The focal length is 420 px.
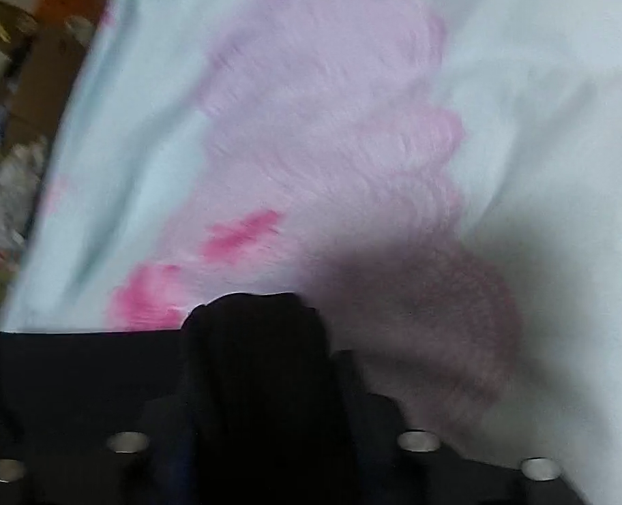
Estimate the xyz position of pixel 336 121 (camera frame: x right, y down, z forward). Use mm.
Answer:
(10, -49, 152)

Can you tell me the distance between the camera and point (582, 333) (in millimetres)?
94

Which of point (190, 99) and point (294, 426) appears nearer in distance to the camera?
point (294, 426)

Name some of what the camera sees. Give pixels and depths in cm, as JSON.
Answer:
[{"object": "black fabric", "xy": [258, 360], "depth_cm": 9.0}]

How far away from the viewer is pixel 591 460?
81mm

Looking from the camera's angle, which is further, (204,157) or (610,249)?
(204,157)

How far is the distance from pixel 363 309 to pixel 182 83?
0.160m

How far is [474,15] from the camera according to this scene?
0.138 m

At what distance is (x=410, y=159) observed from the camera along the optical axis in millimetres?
133

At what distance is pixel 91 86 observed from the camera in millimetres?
259

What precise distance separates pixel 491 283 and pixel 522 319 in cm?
1.4

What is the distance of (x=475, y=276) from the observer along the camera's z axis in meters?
0.117

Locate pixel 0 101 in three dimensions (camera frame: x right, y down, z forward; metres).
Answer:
(-1.294, -0.648, 1.344)

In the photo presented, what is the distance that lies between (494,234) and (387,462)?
0.232ft

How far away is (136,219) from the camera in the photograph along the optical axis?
18.7cm

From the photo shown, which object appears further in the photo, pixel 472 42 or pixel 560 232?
pixel 472 42

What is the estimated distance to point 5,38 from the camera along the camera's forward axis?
1.351 metres

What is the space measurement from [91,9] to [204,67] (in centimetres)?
223.4
